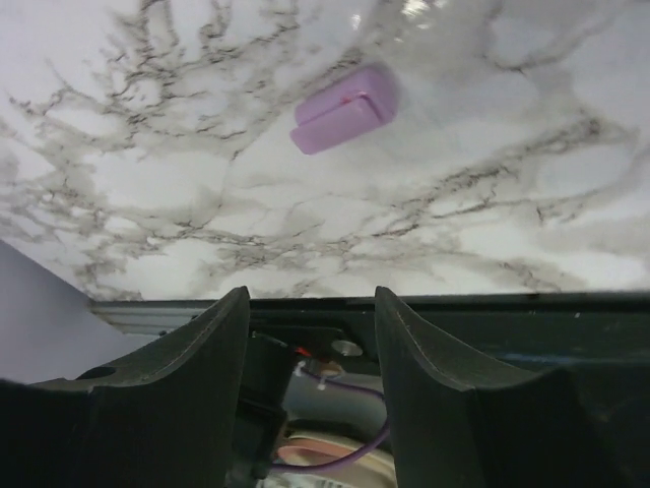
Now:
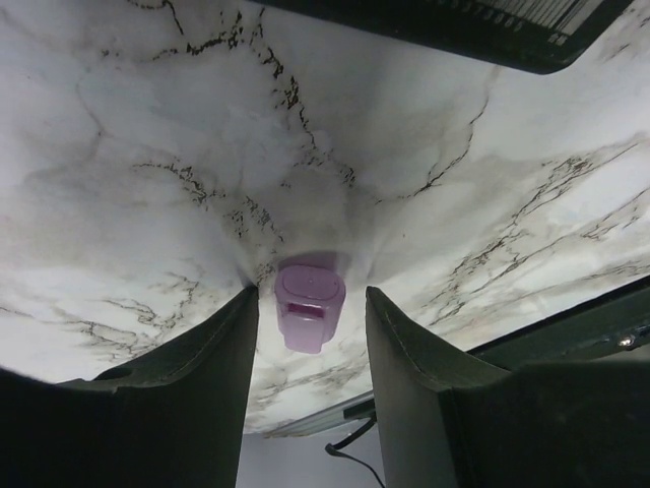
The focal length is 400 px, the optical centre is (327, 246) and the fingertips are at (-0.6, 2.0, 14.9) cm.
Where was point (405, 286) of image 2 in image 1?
[406, 167]
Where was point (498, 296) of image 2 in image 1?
[441, 237]
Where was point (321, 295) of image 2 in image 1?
[379, 103]
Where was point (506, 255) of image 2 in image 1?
[487, 190]
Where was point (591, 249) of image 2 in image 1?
[530, 230]
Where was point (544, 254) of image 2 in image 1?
[505, 210]
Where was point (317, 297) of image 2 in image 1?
[377, 100]
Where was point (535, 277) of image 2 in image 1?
[479, 233]
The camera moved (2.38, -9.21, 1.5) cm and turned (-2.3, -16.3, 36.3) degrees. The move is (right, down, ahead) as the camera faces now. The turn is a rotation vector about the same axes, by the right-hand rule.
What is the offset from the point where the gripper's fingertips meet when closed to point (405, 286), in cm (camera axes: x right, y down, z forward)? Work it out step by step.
Match in image 1: (406, 167)
Lens distortion: small
With the camera's turn undone = (406, 167) rotated by (2.3, 16.3, -36.3) degrees = (452, 73)
Shift in y = 73 − 286 = -213 px
Pixels from centre = 73 − 246 = -173 px
Depth = (focal length × move down − pixels from centre × move ahead) / shift = (400 × (-9.21) − (-173) × 1.5) / (-213) = (-3684 − (-259.5)) / (-213) = -3424.5 / (-213) = 16.1 cm
Right of the camera = (x − centre x) × depth / focal length = (405 − 327) × 16.1 / 400 = 3.1 cm
Down from the camera = (y − centre y) × depth / focal length = (286 − 246) × 16.1 / 400 = 1.6 cm
Offset = (right, down, depth) − fingertips = (3.1, 1.6, 16.1) − (-0.6, 2.0, 14.9) = (3.7, -0.4, 1.2) cm
Is that point where the fingertips would close? maybe
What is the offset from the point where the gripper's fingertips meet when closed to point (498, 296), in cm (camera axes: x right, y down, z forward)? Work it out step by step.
Match in image 1: (441, 237)
Lens distortion: small
With the camera's turn undone = (441, 237) rotated by (2.3, 16.3, -36.3) degrees = (533, 107)
Shift in y = 107 − 296 = -189 px
Pixels from centre = 107 − 246 = -139 px
Depth = (focal length × move down − pixels from centre × move ahead) / shift = (400 × (-9.21) − (-139) × 1.5) / (-189) = (-3684 − (-208.5)) / (-189) = -3475.5 / (-189) = 18.4 cm
Right of the camera = (x − centre x) × depth / focal length = (498 − 327) × 18.4 / 400 = 7.9 cm
Down from the camera = (y − centre y) × depth / focal length = (296 − 246) × 18.4 / 400 = 2.3 cm
Offset = (right, down, depth) − fingertips = (7.9, 2.3, 18.4) − (-0.6, 2.0, 14.9) = (8.5, 0.3, 3.5) cm
Is that point where the fingertips would close? no
